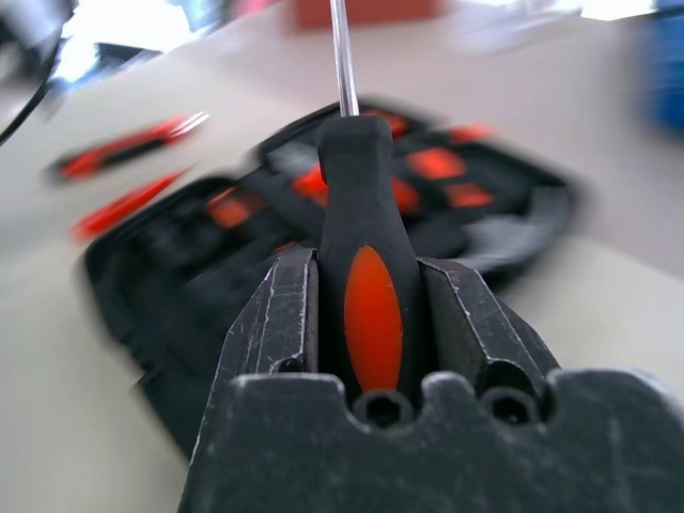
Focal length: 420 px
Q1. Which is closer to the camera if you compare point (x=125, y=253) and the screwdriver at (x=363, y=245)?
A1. screwdriver at (x=363, y=245)

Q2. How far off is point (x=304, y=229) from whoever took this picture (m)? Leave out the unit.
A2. 0.294

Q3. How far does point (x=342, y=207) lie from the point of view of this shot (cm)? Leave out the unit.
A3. 9.1

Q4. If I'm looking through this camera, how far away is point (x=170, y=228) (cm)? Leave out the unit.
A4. 32.3

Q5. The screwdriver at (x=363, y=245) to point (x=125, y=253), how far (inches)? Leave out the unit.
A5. 11.3

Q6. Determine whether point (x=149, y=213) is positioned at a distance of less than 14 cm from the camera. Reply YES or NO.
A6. NO

